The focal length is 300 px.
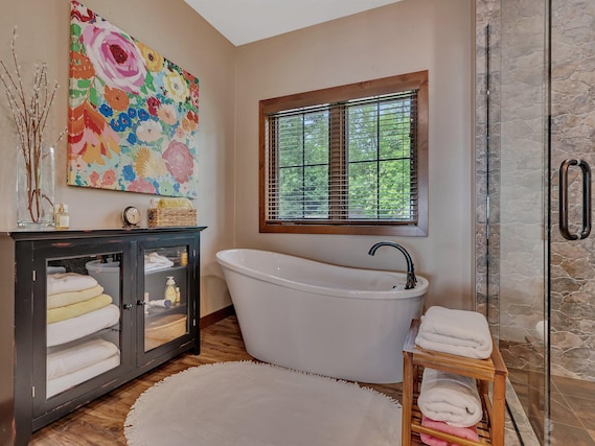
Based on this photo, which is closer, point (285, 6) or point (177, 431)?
point (177, 431)

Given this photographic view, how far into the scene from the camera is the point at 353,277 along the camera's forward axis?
233cm

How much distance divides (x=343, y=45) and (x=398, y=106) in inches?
28.6

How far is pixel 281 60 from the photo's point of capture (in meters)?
2.82

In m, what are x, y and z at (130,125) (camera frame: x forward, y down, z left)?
(1.90, -0.62, 1.07)

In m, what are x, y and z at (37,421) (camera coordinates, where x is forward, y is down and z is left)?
(1.20, 0.81, 1.07)

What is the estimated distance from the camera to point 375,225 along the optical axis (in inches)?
98.1

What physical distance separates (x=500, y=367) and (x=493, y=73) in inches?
69.4

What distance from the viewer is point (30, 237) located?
1167 millimetres

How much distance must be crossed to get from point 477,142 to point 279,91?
173cm

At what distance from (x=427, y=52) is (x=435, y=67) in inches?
5.4

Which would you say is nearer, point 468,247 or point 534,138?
point 534,138

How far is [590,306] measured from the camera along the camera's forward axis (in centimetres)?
169

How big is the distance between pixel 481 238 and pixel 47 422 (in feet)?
8.16

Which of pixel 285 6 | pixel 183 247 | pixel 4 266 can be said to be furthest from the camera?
pixel 285 6

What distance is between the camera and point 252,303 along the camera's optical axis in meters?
1.92

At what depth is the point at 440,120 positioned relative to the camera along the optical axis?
2.28 meters

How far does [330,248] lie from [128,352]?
1.65 m

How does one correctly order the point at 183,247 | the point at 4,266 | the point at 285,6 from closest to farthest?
the point at 4,266
the point at 183,247
the point at 285,6

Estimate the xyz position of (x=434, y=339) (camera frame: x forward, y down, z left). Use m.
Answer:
(1.13, 0.43, -0.50)

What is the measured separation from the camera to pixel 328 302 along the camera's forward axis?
1705 mm

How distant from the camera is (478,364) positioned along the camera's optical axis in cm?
103
